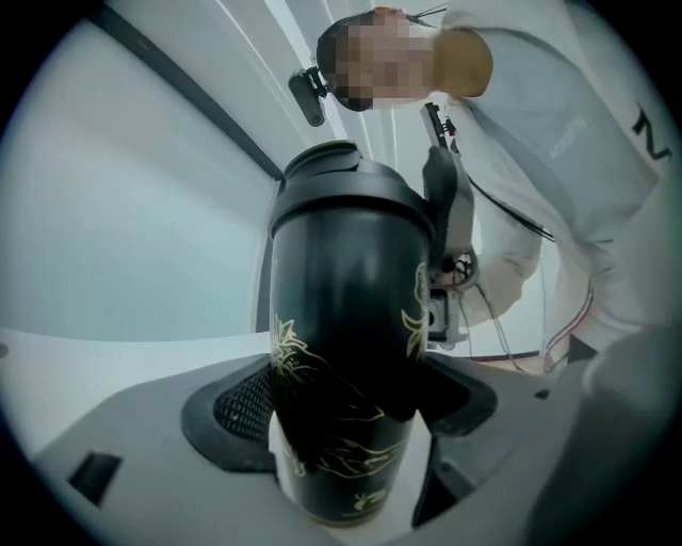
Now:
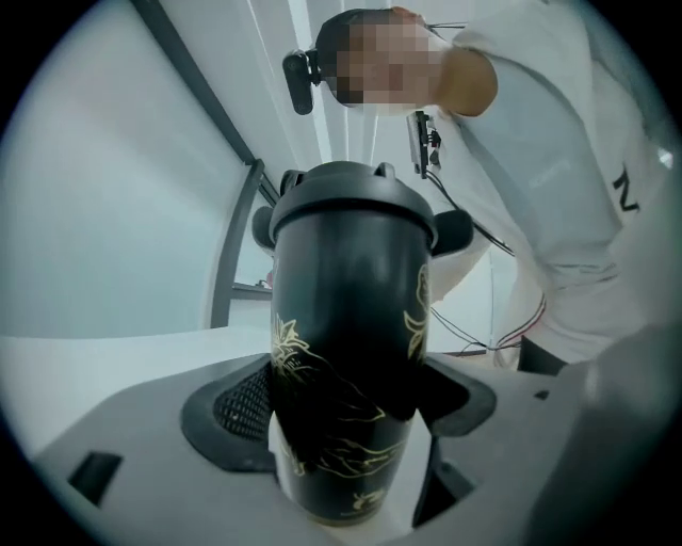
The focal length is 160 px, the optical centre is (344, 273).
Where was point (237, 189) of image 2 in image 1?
[271, 205]
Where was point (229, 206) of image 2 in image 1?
[265, 221]
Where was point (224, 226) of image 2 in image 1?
[262, 240]
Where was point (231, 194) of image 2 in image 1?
[266, 211]
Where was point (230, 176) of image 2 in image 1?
[263, 192]
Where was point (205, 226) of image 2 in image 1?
[244, 242]
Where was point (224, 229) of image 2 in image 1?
[262, 243]
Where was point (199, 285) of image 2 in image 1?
[243, 295]
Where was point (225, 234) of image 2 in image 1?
[264, 247]
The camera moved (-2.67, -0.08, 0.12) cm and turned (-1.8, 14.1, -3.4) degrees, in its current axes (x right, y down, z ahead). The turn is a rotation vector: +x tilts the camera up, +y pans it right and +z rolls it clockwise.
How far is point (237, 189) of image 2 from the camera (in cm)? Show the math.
Match in image 1: (271, 205)
Lens distortion: too large to triangulate
Depth ~ 83.7 cm
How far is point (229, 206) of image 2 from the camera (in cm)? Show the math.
Match in image 1: (265, 221)
Lens distortion: too large to triangulate
Depth ~ 79.7 cm
